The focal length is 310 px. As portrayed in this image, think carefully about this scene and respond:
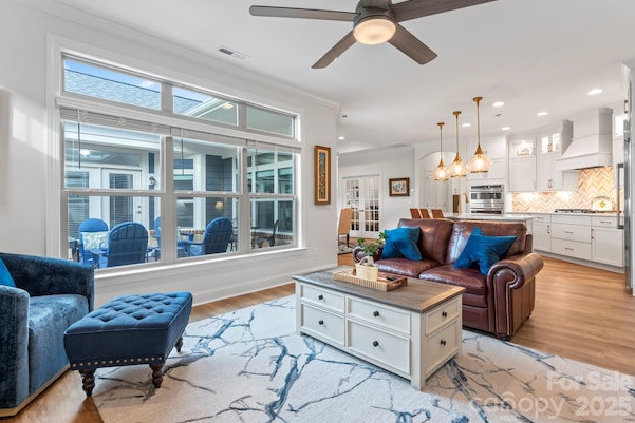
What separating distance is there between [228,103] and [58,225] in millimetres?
2207

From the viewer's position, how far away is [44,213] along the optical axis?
2571 mm

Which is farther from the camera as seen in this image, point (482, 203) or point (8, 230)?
point (482, 203)

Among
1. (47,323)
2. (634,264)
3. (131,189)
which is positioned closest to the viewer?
(47,323)

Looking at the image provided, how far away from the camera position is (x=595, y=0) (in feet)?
8.15

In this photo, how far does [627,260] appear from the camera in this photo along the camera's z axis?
13.0ft

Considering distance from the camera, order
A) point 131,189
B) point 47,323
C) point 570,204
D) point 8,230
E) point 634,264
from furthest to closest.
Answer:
1. point 570,204
2. point 634,264
3. point 131,189
4. point 8,230
5. point 47,323

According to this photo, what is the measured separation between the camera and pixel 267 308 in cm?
332

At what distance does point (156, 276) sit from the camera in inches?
127

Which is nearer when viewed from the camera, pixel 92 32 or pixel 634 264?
pixel 92 32

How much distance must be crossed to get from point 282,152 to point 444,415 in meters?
3.54

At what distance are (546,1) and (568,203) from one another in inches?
213

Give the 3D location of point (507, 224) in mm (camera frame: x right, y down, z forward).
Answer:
(1913, 126, 3125)

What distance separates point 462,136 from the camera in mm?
7413

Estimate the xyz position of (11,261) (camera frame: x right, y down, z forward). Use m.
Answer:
(-2.11, 0.34, 2.15)

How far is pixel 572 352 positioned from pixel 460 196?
241 inches

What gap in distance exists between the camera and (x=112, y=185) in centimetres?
303

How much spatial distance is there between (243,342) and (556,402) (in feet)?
6.80

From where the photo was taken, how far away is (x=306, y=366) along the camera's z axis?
2.13m

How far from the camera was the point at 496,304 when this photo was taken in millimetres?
2539

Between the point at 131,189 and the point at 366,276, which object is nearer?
the point at 366,276

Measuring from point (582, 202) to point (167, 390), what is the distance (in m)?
7.66

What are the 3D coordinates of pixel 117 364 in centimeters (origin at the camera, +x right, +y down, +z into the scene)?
(-114, 87, 179)
